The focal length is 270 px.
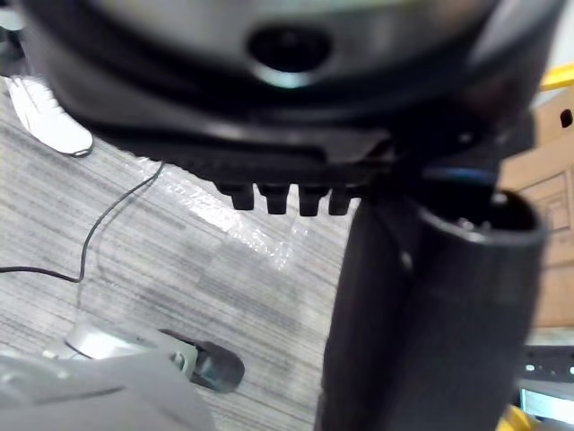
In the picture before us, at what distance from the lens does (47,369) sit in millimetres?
126

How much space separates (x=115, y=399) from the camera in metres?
0.134

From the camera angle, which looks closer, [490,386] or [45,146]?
[490,386]

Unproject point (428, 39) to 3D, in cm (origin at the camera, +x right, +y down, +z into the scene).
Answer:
(2.0, -2.9, 4.0)

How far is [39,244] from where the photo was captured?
1.568ft

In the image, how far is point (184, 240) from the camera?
0.590 m

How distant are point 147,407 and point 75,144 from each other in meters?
0.573

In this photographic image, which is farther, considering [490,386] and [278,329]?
[278,329]

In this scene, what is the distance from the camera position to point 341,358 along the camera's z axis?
2.39 inches

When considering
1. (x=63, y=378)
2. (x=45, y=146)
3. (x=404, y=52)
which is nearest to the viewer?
(x=404, y=52)

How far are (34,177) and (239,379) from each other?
0.550m

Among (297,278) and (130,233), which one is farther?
(297,278)

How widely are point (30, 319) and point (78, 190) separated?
0.799 feet

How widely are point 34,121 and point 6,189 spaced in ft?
0.446

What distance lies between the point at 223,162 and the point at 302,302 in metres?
0.646

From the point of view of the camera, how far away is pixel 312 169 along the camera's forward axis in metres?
0.065

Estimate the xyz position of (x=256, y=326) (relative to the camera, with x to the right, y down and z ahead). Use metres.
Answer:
(-0.097, 0.217, 0.615)

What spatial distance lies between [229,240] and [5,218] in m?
0.396

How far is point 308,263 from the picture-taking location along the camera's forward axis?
0.709m

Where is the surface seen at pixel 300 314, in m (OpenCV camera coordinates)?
(0.004, 0.207, 0.667)

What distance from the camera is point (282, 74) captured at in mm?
44

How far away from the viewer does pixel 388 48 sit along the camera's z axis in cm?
4.1

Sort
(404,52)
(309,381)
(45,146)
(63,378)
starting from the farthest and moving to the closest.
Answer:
(309,381)
(45,146)
(63,378)
(404,52)
